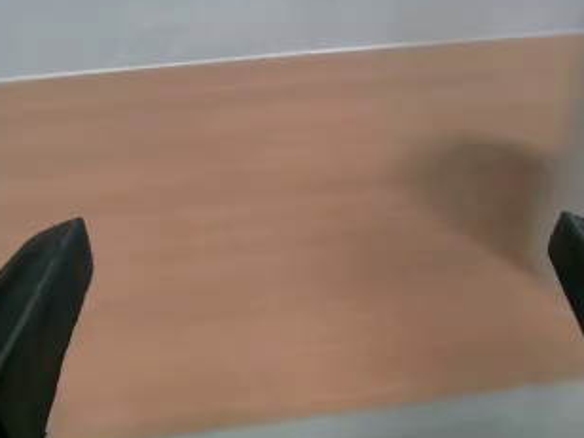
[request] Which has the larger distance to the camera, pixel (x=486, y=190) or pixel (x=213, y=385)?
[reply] Pixel (x=486, y=190)
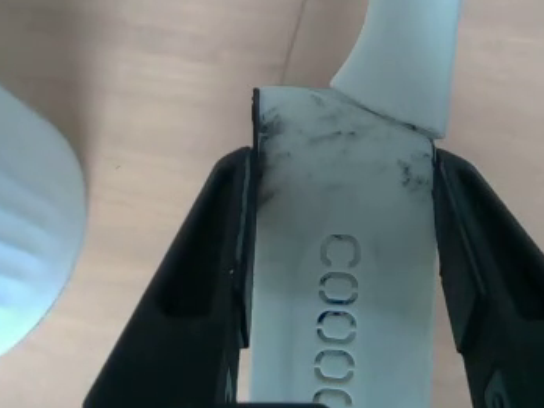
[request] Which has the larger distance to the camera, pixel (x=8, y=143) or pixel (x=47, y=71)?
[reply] Pixel (x=47, y=71)
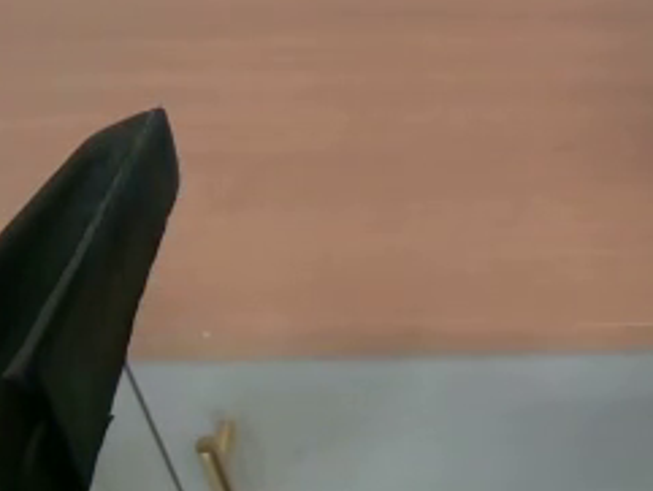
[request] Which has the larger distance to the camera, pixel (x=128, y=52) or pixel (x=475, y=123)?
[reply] Pixel (x=128, y=52)
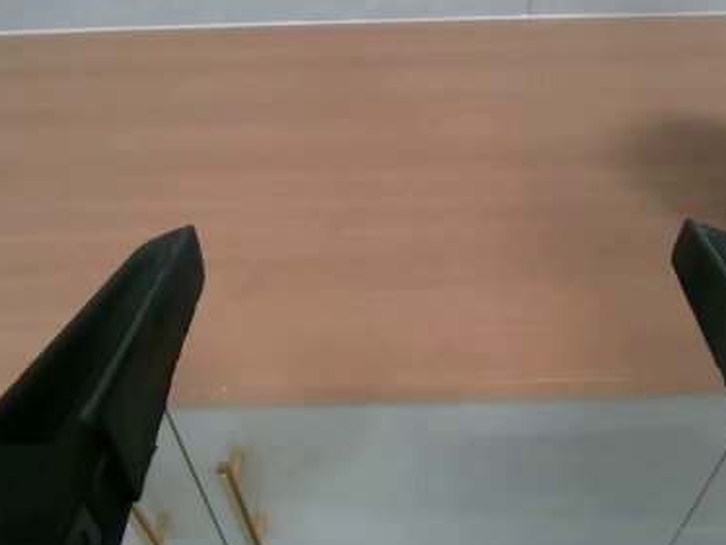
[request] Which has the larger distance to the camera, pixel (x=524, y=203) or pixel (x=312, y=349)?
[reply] Pixel (x=524, y=203)
